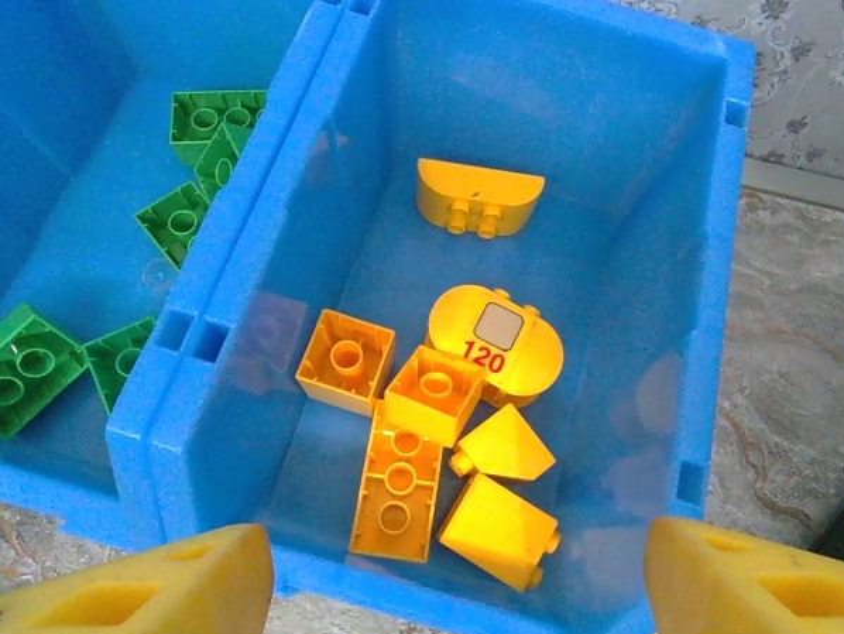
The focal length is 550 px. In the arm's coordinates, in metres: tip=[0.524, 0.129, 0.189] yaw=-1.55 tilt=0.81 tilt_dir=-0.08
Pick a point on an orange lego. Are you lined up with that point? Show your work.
Orange lego: pixel (400, 480)
Where the gripper would land if lowered straight down: (424, 549)
Error right in the picture ≈ -0.010 m
Error up in the picture ≈ 0.027 m
Picture right, in the arm's axes = (cos(yaw), sin(yaw)) = (cos(-1.55), sin(-1.55)) = (0.021, -1.000)
Picture up, in the arm's axes = (-sin(yaw), cos(yaw)) = (1.000, 0.021)
Move = error right * picture right + error up * picture up = -0.010 * (0.021, -1.000) + 0.027 * (1.000, 0.021) = (0.027, 0.011) m
Target = tip + move = (0.524, 0.129) + (0.027, 0.011) = (0.551, 0.140) m
Length of the move = sqrt(0.027^2 + 0.011^2) = 0.029 m
Lined up (within 0.02 m)? 0.029 >= 0.02, so no
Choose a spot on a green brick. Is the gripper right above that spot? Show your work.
Green brick: pixel (174, 218)
Where the gripper would land if lowered straight down: (424, 549)
Error right in the picture ≈ -0.119 m
Error up in the picture ≈ 0.149 m
Picture right, in the arm's axes = (cos(yaw), sin(yaw)) = (cos(-1.55), sin(-1.55)) = (0.021, -1.000)
Picture up, in the arm's axes = (-sin(yaw), cos(yaw)) = (1.000, 0.021)
Move = error right * picture right + error up * picture up = -0.119 * (0.021, -1.000) + 0.149 * (1.000, 0.021) = (0.147, 0.122) m
Target = tip + move = (0.524, 0.129) + (0.147, 0.122) = (0.671, 0.251) m
Length of the move = sqrt(0.147^2 + 0.122^2) = 0.191 m
Lined up (within 0.02 m)? 0.191 >= 0.02, so no
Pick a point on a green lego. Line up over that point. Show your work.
Green lego: pixel (43, 360)
Where the gripper would land if lowered straight down: (424, 549)
Error right in the picture ≈ -0.161 m
Error up in the picture ≈ 0.076 m
Picture right, in the arm's axes = (cos(yaw), sin(yaw)) = (cos(-1.55), sin(-1.55)) = (0.021, -1.000)
Picture up, in the arm's axes = (-sin(yaw), cos(yaw)) = (1.000, 0.021)
Move = error right * picture right + error up * picture up = -0.161 * (0.021, -1.000) + 0.076 * (1.000, 0.021) = (0.073, 0.163) m
Target = tip + move = (0.524, 0.129) + (0.073, 0.163) = (0.597, 0.292) m
Length of the move = sqrt(0.073^2 + 0.163^2) = 0.179 m
Lined up already (within 0.02 m)? 0.179 >= 0.02, so no
